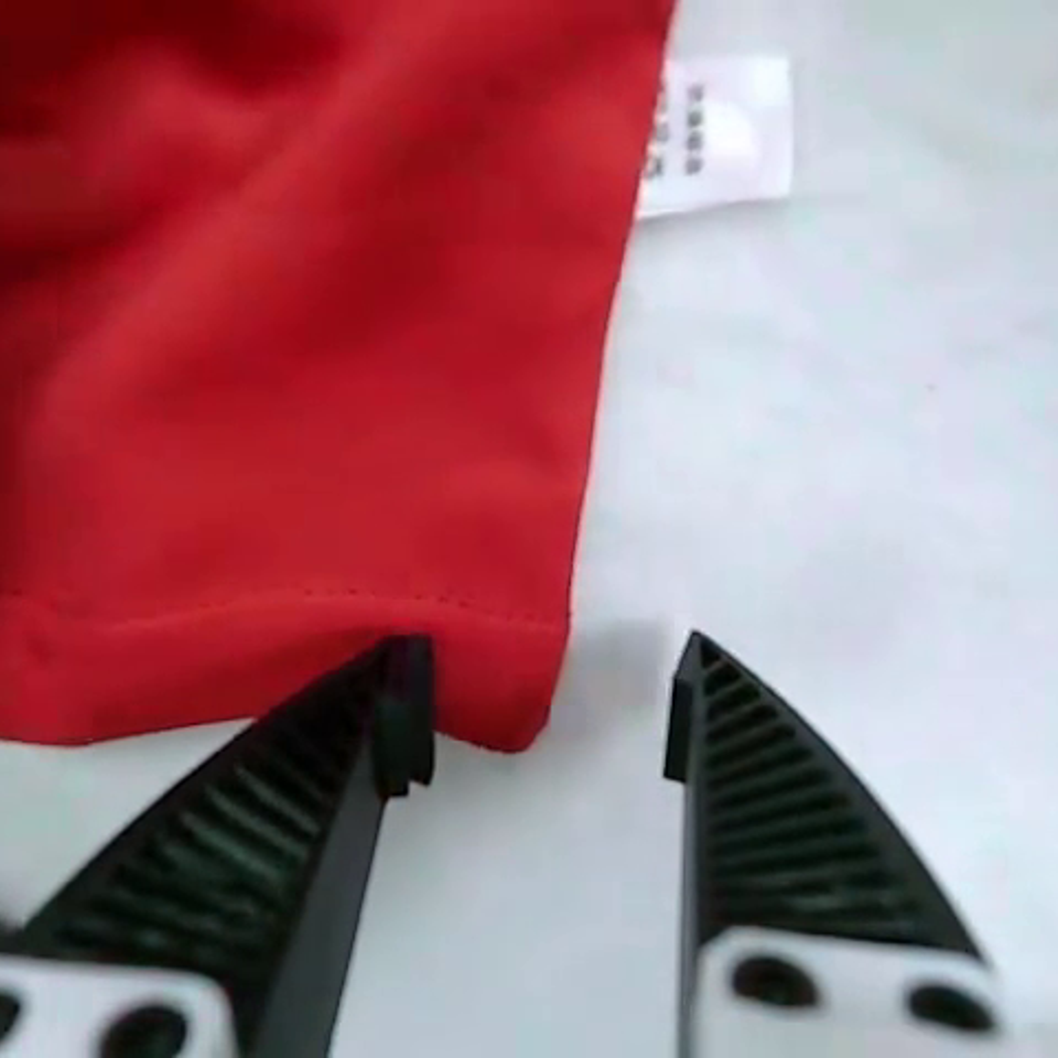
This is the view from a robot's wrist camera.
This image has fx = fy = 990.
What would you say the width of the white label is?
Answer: Somewhere near 0.015 metres.
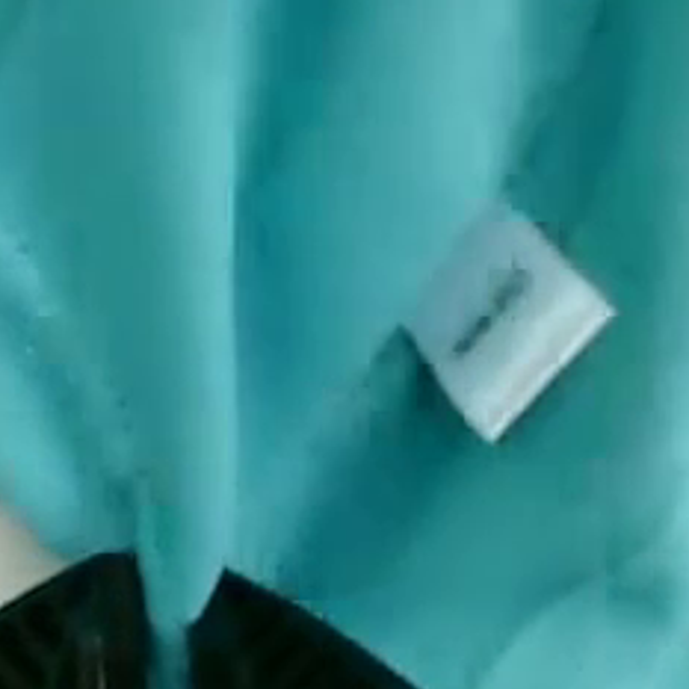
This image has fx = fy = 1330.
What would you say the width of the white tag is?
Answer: Somewhere near 0.017 metres.
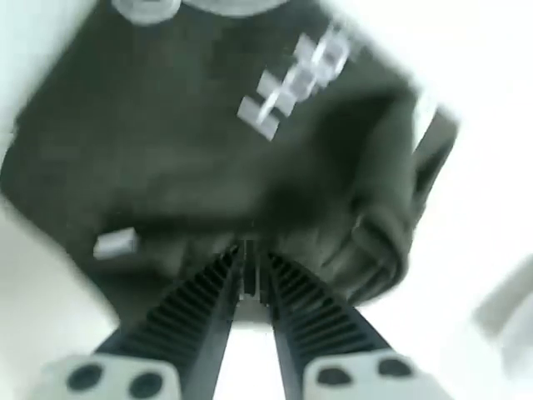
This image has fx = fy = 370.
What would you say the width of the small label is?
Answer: Somewhere near 0.012 metres.
